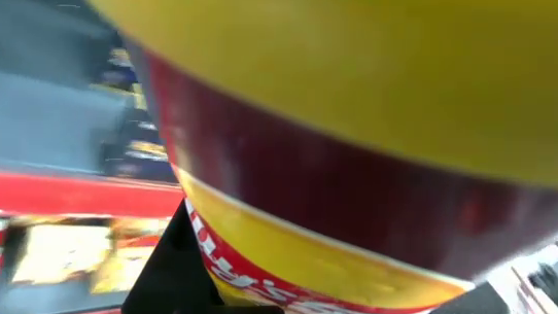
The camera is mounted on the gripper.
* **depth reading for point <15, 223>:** 511 millimeters
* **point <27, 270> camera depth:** 516 millimeters
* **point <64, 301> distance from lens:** 580 millimeters
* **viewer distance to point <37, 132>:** 299 millimeters
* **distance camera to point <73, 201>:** 309 millimeters
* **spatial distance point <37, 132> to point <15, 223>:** 317 millimeters
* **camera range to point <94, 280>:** 609 millimeters
